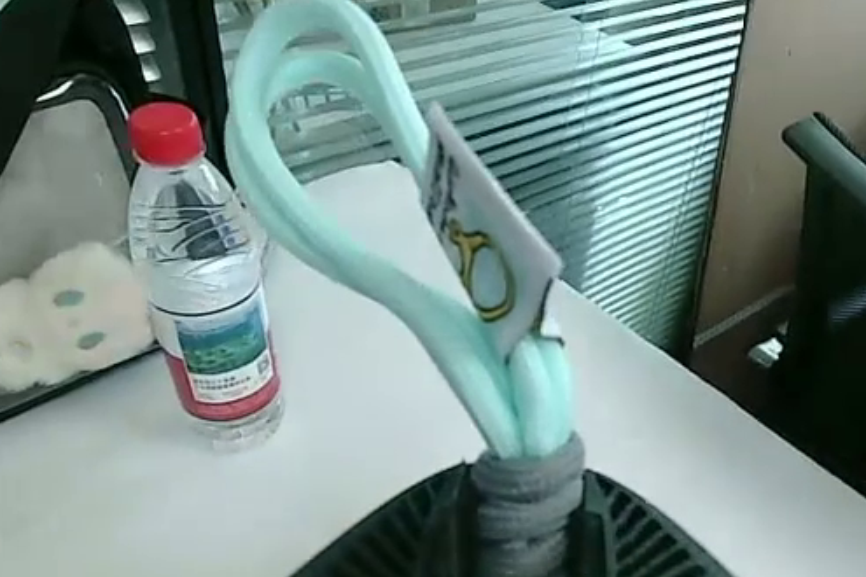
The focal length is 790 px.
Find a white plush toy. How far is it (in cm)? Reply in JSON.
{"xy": [56, 324], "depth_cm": 48.4}
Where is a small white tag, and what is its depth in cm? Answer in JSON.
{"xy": [508, 266], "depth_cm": 11.7}
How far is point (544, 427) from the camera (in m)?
0.12
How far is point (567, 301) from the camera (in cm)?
68.7
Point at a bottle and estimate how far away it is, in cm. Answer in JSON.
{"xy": [196, 245], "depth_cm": 41.2}
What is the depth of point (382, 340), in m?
0.62
